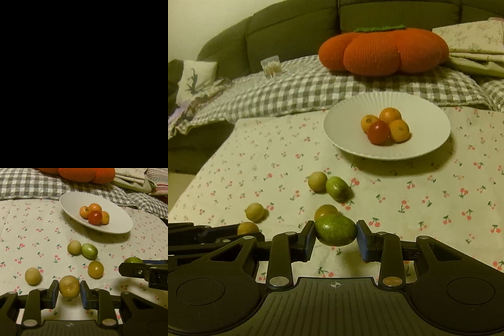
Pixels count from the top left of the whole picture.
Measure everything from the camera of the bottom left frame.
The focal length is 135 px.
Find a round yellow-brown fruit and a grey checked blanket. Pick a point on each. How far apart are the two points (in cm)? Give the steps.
Round yellow-brown fruit: at (69, 286), depth ≈ 14.1 cm
Grey checked blanket: at (8, 179), depth ≈ 36.8 cm
Difference in the image plane ≈ 34.4 cm
Depth difference = 36.8 − 14.1 = 22.7 cm
Total distance = √(difference in the image plane² + depth difference²) = √(34.4² + 22.7²) = 41.2 cm
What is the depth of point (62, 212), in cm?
36.1
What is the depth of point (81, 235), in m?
0.309
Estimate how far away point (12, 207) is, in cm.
35.4
